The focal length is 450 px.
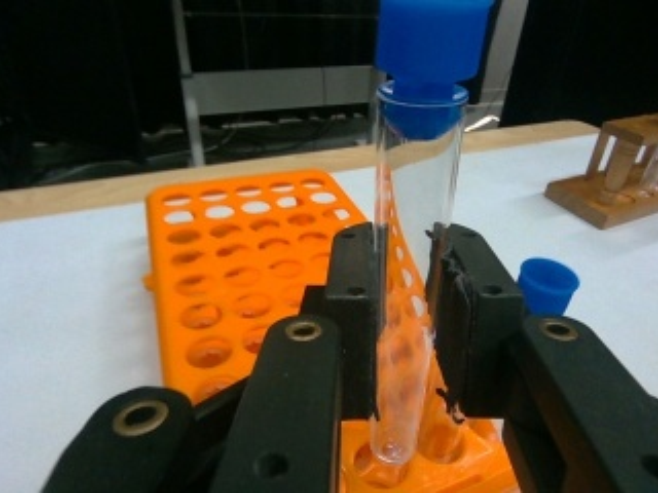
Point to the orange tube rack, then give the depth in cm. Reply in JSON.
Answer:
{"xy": [235, 268], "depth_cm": 23.4}

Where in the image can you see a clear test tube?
[418,255]

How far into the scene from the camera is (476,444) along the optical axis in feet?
0.501

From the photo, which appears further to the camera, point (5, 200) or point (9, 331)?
point (5, 200)

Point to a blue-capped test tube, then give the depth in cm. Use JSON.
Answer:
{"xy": [418, 194], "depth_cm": 7.2}

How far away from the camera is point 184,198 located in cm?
29.9

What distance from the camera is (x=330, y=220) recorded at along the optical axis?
0.907ft

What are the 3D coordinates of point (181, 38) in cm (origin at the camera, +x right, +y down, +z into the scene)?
(-47.6, -68.1, 149.1)

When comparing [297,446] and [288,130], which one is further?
[288,130]

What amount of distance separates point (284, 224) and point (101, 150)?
1675 millimetres

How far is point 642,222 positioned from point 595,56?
1.064 metres

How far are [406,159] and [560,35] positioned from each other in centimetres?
153.2

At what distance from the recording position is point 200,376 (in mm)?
177

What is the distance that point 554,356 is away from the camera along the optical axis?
0.062m

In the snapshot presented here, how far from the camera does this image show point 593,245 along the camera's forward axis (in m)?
0.351

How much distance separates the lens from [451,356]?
0.271 ft

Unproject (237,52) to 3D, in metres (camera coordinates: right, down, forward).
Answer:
(-0.371, -0.796, 1.858)

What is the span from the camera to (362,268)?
87 millimetres

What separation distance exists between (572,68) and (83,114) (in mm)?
1627
